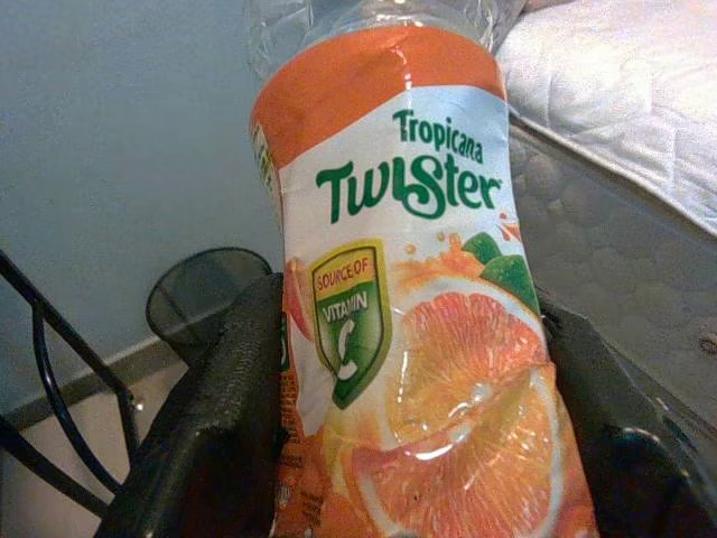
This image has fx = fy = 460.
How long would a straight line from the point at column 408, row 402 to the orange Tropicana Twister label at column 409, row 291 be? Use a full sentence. Going straight from the point at column 408, row 402 to the orange Tropicana Twister label at column 409, row 291 covers 0.6 inches.
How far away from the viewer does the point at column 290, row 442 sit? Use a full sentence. The range from the camera to the point at column 290, row 442 is 2.7 inches.
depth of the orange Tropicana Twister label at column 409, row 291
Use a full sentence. Relative to the camera, the orange Tropicana Twister label at column 409, row 291 sits at a depth of 2.5 inches.
